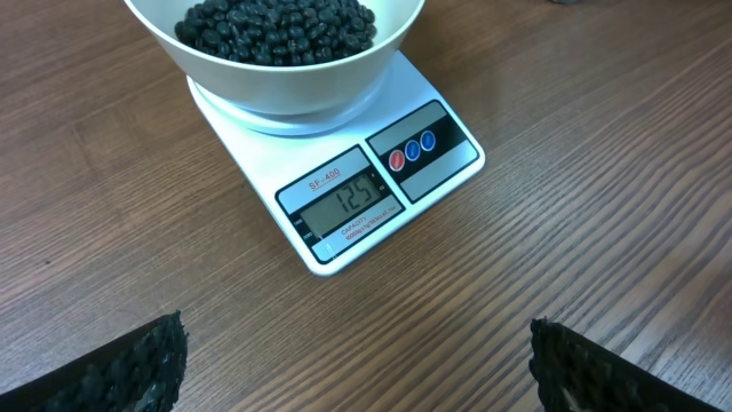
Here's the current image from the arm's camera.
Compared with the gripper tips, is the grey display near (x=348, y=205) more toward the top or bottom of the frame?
top
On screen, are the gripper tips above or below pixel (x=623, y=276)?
below
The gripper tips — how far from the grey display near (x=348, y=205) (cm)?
approximately 15.0cm
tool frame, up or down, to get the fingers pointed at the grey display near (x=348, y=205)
down
